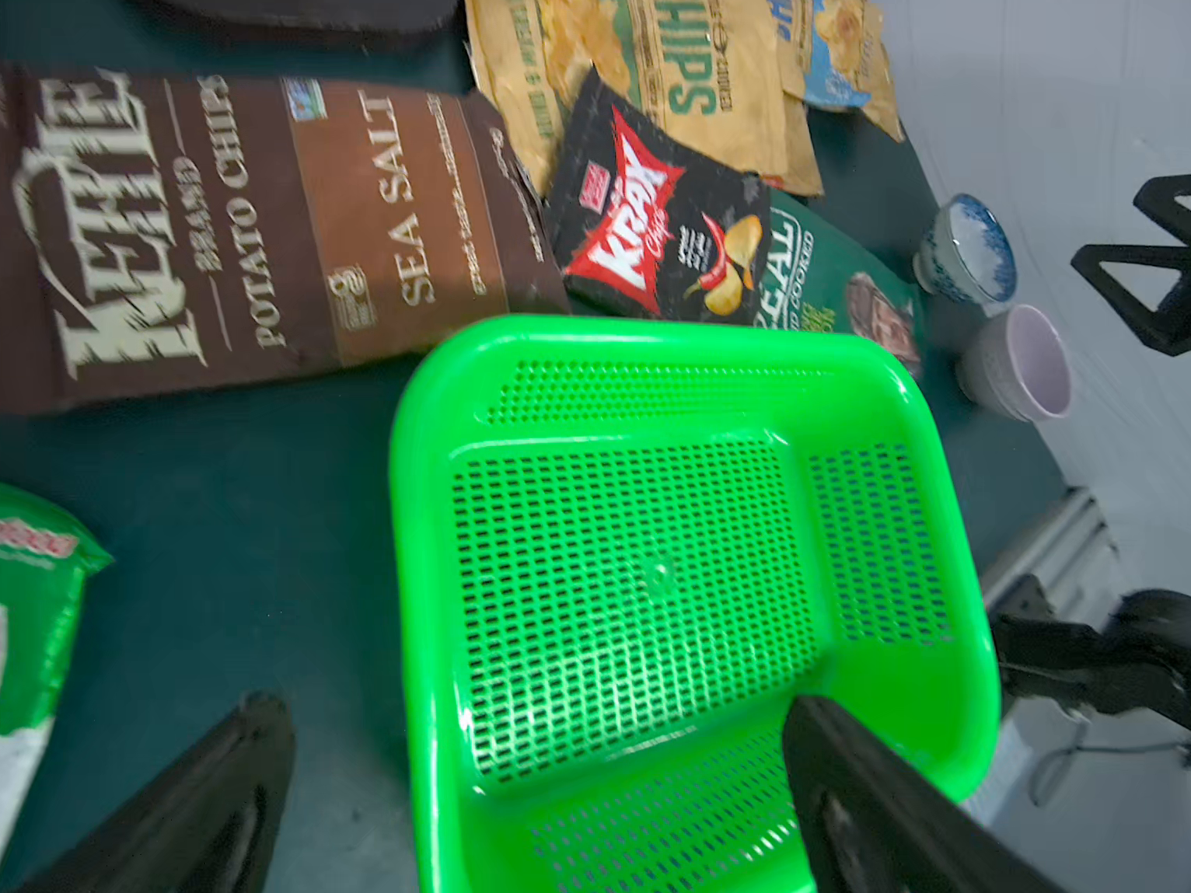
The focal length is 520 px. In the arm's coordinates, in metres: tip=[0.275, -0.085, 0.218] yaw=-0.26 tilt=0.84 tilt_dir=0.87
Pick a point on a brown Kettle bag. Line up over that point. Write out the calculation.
Brown Kettle bag: pixel (254, 221)
Spot straight below the gripper: (410, 654)
Gap right in the picture ~ -0.079 m
Gap up in the picture ~ 0.197 m
Picture right, in the arm's axes = (cos(yaw), sin(yaw)) = (cos(-0.26), sin(-0.26)) = (0.966, -0.257)
Picture up, in the arm's axes = (-sin(yaw), cos(yaw)) = (0.257, 0.966)
Move = gap right * picture right + gap up * picture up = -0.079 * (0.966, -0.257) + 0.197 * (0.257, 0.966) = (-0.026, 0.211) m
New position = tip + move = (0.275, -0.085) + (-0.026, 0.211) = (0.249, 0.126) m
Length of the move = sqrt((-0.026)**2 + 0.211**2) = 0.213 m
Lined up to begin with (within 0.02 m)? 0.213 >= 0.02, so no
